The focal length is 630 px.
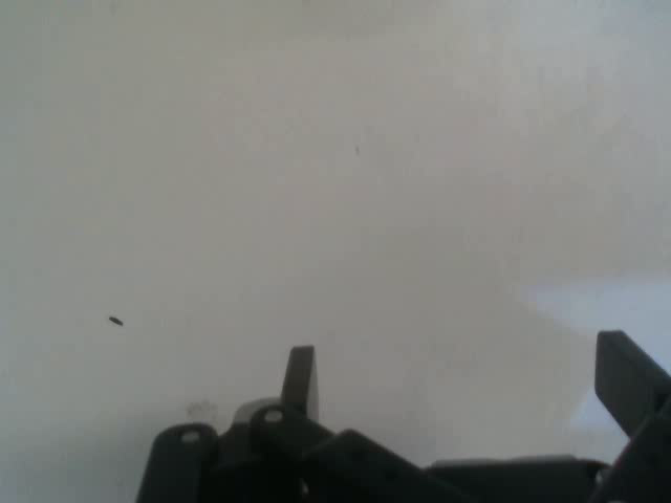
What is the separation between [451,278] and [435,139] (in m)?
0.081

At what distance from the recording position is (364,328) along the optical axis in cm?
37.2

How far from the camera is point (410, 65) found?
0.363 m

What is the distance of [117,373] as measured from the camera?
1.240 feet

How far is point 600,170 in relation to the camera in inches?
14.30

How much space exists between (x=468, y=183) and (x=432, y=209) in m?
0.025

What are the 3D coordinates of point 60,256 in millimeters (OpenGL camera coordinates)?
(-162, -3, -374)

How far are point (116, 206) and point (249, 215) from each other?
77 millimetres

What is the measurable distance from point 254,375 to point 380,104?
17.5cm

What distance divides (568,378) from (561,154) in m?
0.129

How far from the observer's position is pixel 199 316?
0.374 meters

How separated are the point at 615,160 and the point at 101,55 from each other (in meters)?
0.299

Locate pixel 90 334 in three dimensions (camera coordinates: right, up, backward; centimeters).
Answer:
(-14.5, -5.0, -37.7)

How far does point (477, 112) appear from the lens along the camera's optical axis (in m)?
0.363

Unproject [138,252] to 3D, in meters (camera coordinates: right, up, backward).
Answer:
(-0.116, -0.001, -0.373)

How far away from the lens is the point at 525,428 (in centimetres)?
37.2

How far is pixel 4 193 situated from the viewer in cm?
37.3

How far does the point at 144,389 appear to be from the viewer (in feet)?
1.240
